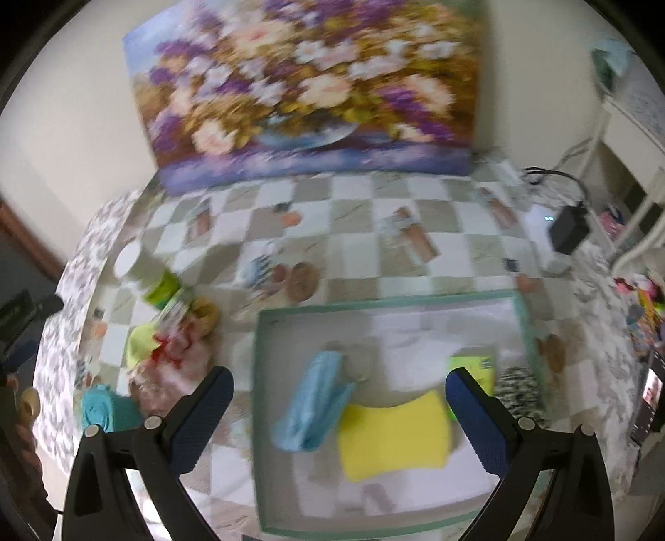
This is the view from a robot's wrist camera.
(1) How far apart, point to point, are the spot at pixel (206, 291) and the spot at pixel (542, 192), in centimetres? Round it.
Solution: 62
(2) Can you estimate how far the spot at pixel (310, 150) is from the spot at pixel (253, 214), in centimetres? Round it.
Solution: 14
(3) The spot at pixel (206, 291) — depth, in centimetres? Round it.
Solution: 31
(4) Checking: how far is the spot at pixel (542, 192) from my camera right now, in centimetres? Round it.
Solution: 36
(5) Check whether the spot at pixel (396, 385) lies at a greater depth than the spot at pixel (293, 99). Reply YES or NO.
Solution: NO
(6) Is it more than 60 cm from the camera to the spot at pixel (273, 147)? Reply YES or NO.
Solution: NO
